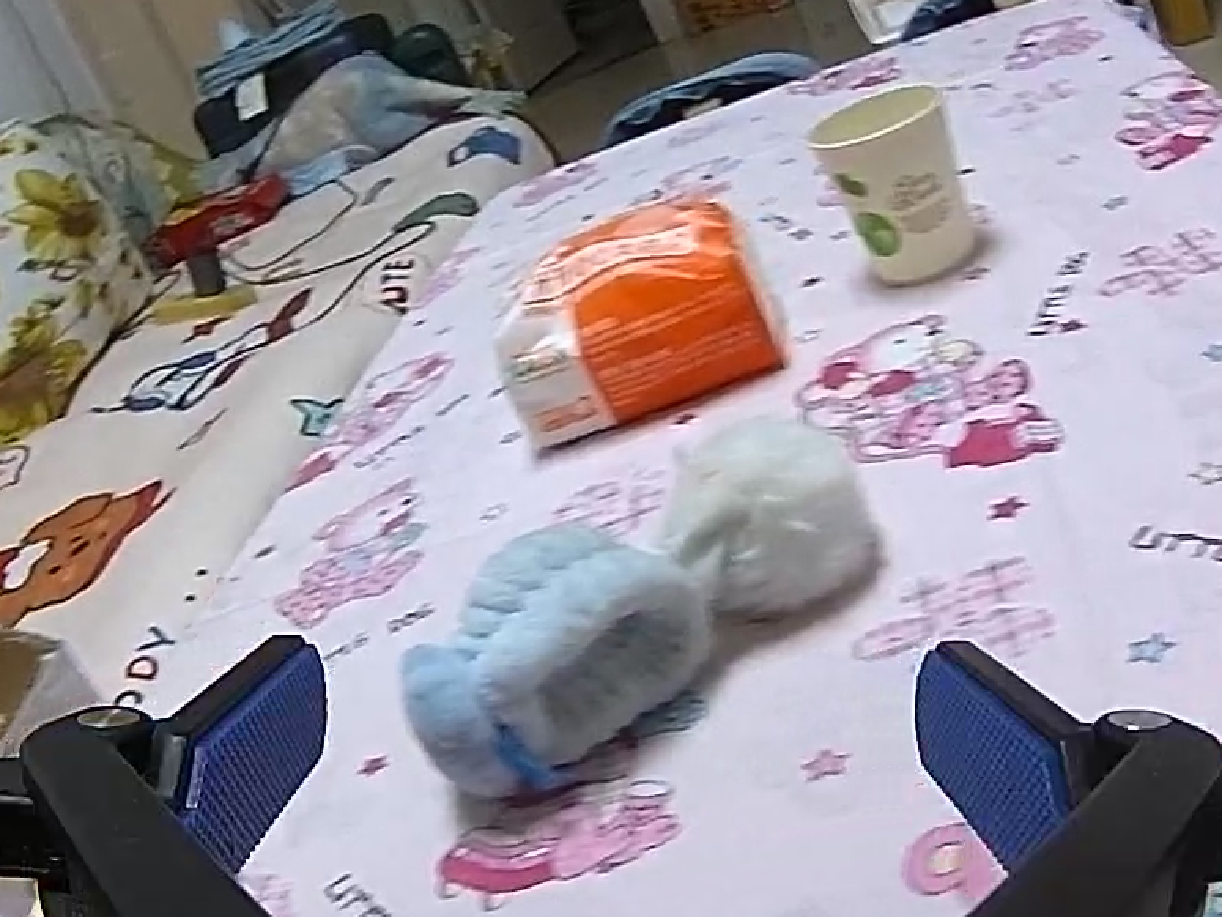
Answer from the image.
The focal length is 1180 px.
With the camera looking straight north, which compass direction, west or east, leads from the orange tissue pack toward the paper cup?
East.
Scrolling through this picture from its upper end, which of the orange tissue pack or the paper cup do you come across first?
The paper cup.
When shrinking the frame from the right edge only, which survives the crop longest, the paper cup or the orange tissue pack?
The orange tissue pack.
